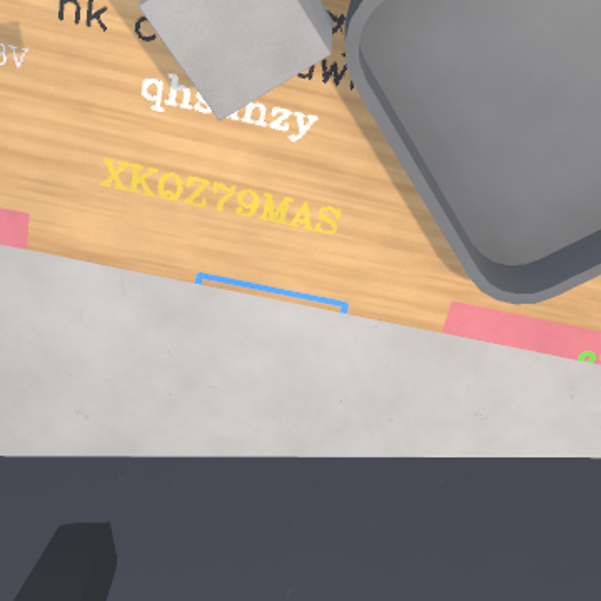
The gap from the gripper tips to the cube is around 11.2in.
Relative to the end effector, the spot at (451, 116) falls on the right.
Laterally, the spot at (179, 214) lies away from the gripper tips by 3.8in left.
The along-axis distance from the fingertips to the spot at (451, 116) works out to 13.2in.
